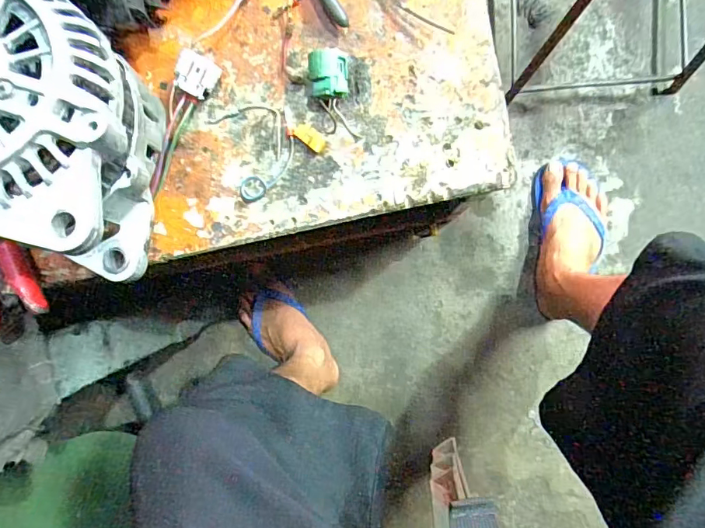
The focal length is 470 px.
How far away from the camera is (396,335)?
0.830 meters

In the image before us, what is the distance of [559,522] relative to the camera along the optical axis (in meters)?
0.800

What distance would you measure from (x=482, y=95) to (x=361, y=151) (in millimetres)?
89

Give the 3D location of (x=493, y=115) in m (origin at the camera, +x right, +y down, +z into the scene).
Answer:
(0.095, -0.100, 0.314)

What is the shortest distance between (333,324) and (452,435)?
287 mm

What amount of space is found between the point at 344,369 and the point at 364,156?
22.55 inches

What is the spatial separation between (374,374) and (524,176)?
1.399 feet

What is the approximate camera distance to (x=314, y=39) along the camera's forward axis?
1.090ft

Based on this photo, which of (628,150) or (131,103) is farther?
(628,150)

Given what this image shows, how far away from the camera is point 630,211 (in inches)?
30.08

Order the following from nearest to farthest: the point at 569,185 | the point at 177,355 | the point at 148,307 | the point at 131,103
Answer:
the point at 131,103 → the point at 148,307 → the point at 569,185 → the point at 177,355

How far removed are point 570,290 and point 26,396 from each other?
651 millimetres

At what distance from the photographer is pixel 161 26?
34.8 cm

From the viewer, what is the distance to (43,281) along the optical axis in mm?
374

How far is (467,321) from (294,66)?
57.9cm

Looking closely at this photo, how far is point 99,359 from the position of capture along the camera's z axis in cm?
53.3

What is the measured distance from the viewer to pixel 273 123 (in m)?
0.337

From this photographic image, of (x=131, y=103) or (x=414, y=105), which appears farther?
(x=414, y=105)

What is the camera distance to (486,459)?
32.36 inches

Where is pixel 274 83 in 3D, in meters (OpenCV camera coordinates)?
(-0.056, -0.130, 0.337)

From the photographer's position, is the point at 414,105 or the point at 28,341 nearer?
the point at 414,105

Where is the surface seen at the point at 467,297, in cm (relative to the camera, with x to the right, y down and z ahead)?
(19.7, 5.7, 80.4)

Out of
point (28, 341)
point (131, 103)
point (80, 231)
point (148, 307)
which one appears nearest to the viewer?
point (80, 231)
